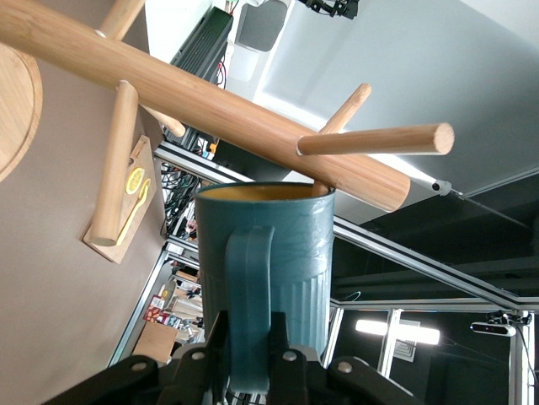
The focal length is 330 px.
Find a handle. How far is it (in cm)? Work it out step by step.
Position in the image: (249, 244)
Endpoints: (228, 308), (270, 309)
Size in pixels = sqrt((270 - 228)^2 + (309 - 308)^2) = 42 px
Actual size: about 1.7 cm
Distance from the camera = focal length * actual size / size in pixels = 330 * 1.7 / 42 = 13.4 cm
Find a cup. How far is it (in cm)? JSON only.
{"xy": [264, 234], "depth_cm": 13.0}
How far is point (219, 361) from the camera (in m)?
0.12
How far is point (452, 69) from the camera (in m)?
2.46
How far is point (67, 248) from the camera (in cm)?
53.6
